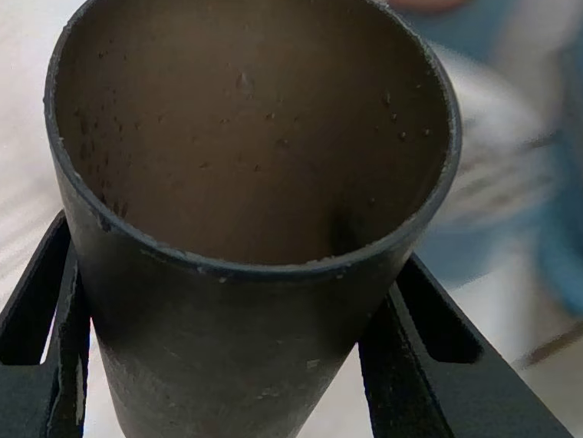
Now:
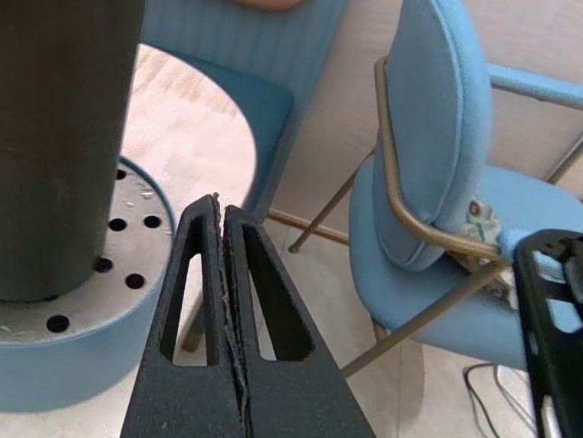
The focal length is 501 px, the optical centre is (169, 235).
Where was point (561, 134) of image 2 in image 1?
out of view
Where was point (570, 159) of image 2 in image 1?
out of view
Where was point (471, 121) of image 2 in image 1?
out of view
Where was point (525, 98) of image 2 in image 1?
out of view
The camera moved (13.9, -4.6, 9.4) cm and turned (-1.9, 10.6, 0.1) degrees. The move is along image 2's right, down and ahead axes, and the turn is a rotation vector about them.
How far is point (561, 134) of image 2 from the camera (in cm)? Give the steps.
Match in image 1: out of view, so can't triangulate
Depth ≈ 102.1 cm
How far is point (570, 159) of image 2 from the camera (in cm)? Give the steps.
Match in image 1: out of view, so can't triangulate
Depth ≈ 102.9 cm
